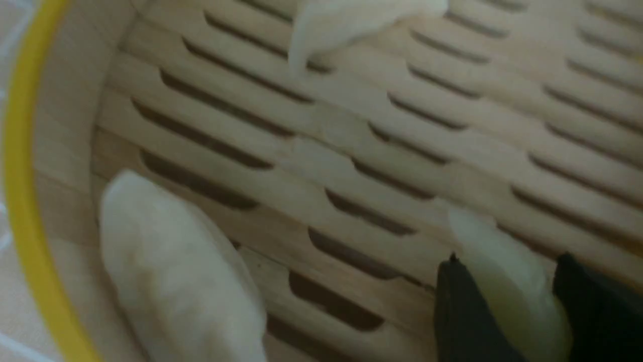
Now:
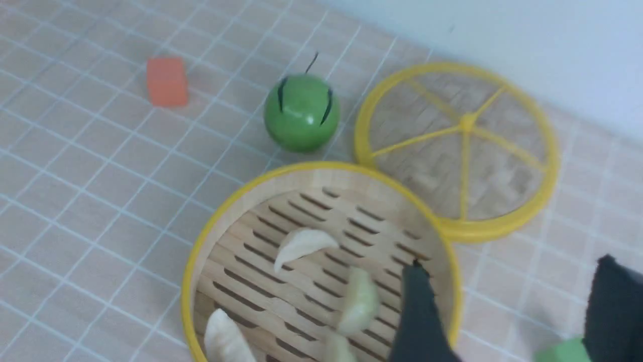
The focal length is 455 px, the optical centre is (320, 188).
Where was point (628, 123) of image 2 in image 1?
out of view
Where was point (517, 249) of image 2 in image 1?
out of view
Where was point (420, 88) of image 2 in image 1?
out of view
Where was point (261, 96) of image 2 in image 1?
out of view
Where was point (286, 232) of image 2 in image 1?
out of view
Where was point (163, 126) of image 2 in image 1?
out of view
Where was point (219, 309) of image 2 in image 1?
[152, 171]
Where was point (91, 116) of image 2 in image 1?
out of view
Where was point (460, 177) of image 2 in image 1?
out of view
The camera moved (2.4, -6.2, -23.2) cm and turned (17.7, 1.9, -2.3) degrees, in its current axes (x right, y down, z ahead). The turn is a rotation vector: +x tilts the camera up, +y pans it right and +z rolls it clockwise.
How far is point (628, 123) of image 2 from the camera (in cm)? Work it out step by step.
In image 1: out of view, so can't triangulate
Depth ≈ 51.5 cm
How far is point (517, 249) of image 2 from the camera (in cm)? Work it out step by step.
In image 1: out of view, so can't triangulate
Depth ≈ 44.6 cm
